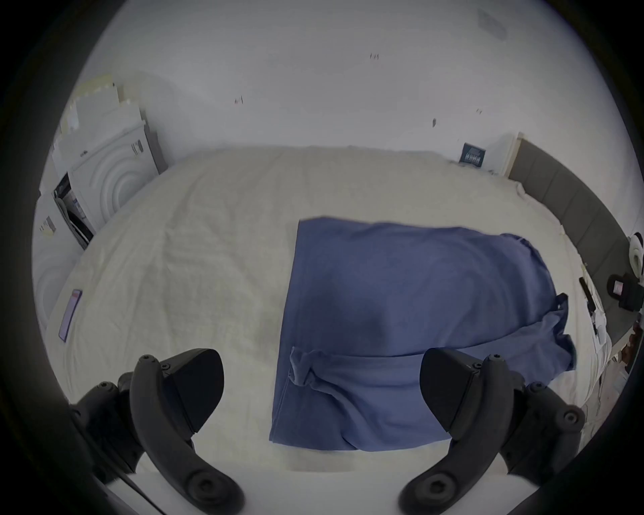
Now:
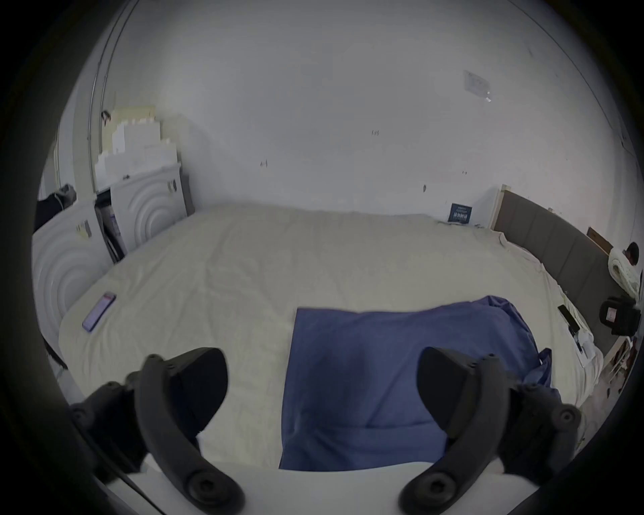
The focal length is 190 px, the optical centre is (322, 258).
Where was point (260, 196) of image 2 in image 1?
[238, 138]
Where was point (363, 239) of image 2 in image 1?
[367, 175]
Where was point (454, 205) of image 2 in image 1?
[466, 145]
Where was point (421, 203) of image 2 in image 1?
[429, 139]
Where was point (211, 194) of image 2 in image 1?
[183, 147]
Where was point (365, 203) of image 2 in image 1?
[363, 136]
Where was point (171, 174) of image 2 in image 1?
[135, 135]
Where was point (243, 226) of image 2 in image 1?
[215, 173]
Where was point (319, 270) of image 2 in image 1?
[312, 216]
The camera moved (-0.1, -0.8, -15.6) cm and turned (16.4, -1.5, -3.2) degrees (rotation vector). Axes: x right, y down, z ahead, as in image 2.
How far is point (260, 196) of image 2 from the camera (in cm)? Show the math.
Match in image 1: (238, 138)
Lens distortion: too large to triangulate
Depth by eye ≈ 114.3 cm
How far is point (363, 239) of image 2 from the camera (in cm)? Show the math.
Match in image 1: (367, 175)
Lens distortion: too large to triangulate
Depth by eye ≈ 73.2 cm
